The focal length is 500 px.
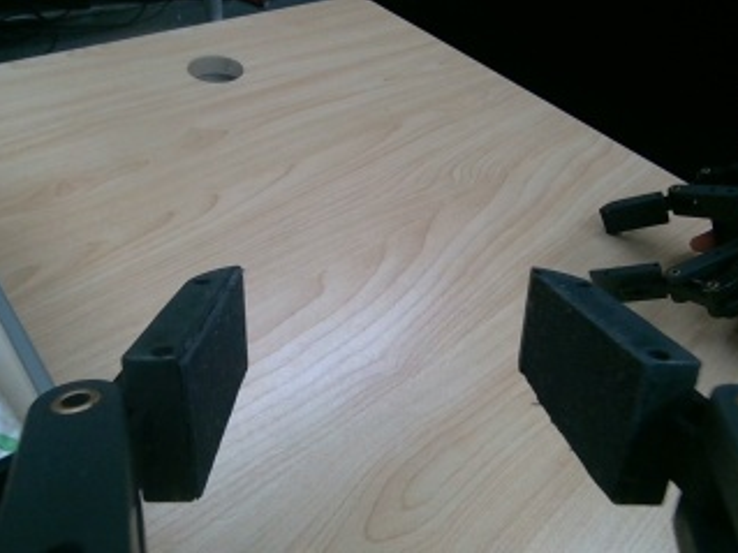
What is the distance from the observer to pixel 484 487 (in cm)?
23.8

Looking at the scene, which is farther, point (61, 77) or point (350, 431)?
point (61, 77)

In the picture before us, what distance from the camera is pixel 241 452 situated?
227mm

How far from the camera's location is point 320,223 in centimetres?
33.4

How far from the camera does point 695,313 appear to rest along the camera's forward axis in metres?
0.339

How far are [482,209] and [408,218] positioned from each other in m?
0.059

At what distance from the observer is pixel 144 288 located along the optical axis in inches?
10.90

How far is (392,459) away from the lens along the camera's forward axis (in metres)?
0.238

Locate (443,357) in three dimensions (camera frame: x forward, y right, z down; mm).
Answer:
(281, 40, 45)

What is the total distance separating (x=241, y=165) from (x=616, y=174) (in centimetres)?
30.9

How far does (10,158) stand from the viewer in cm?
32.6

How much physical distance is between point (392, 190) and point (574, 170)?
167 millimetres

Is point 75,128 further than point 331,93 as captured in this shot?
No

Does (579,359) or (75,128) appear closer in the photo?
(579,359)

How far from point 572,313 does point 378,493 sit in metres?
0.171

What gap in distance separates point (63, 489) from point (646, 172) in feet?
1.613

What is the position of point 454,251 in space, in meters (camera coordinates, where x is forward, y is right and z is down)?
(0.339, 0.056, -0.017)

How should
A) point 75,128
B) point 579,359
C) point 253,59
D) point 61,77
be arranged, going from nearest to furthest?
point 579,359, point 75,128, point 61,77, point 253,59

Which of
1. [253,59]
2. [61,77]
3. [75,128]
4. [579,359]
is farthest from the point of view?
[253,59]

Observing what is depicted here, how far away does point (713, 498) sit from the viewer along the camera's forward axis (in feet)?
0.210

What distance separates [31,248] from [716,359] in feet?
1.359

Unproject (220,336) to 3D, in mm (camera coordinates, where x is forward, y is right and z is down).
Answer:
(83, -25, 10)

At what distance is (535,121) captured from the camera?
0.472m
